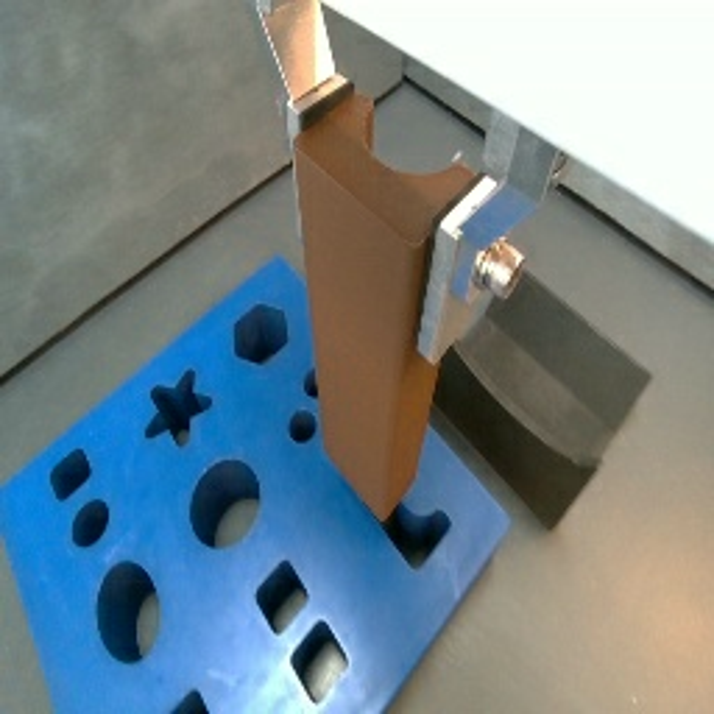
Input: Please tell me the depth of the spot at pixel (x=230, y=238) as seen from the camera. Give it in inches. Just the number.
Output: 17.2
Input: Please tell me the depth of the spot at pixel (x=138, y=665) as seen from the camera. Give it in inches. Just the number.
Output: 8.9
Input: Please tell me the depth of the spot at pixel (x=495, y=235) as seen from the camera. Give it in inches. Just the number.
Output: 4.2
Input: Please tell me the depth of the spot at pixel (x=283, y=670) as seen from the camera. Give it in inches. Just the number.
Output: 8.7
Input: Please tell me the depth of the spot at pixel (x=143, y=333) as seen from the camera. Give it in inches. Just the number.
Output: 15.3
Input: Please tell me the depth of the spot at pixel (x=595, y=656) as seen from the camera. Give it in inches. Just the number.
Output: 10.3
